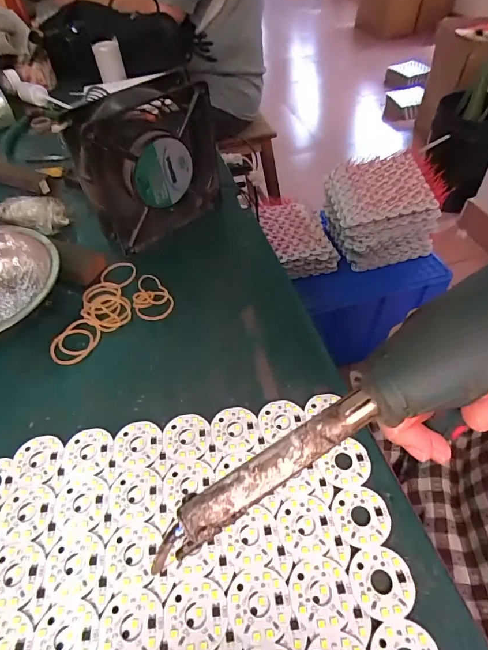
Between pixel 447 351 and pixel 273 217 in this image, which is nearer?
pixel 447 351

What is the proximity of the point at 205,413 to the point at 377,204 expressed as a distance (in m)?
0.861

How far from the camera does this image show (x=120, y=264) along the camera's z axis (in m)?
0.361

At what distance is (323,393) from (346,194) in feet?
2.827

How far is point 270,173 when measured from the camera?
1.287 meters

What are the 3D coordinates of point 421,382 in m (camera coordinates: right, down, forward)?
(0.068, 0.022, 0.148)

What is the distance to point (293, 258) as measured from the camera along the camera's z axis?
98.1cm

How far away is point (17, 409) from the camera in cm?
26.9

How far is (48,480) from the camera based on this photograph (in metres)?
0.235

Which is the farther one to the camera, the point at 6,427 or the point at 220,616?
the point at 6,427

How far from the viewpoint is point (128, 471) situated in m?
0.236

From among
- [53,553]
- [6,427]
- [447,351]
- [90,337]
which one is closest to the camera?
[447,351]

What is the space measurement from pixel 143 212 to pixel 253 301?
13.4 centimetres

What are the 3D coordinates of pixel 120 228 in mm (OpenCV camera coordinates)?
(-111, -87, 352)

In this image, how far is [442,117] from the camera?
150.9 centimetres

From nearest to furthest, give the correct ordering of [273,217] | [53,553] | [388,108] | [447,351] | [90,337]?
1. [447,351]
2. [53,553]
3. [90,337]
4. [273,217]
5. [388,108]

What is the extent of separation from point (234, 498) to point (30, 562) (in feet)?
0.468

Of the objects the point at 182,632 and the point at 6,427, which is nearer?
the point at 182,632

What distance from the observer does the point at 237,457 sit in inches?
9.39

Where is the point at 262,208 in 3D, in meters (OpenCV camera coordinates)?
(0.052, -0.325, 1.088)

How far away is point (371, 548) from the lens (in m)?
0.204

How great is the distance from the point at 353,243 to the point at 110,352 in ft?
2.596

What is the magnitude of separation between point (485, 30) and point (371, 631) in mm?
2254
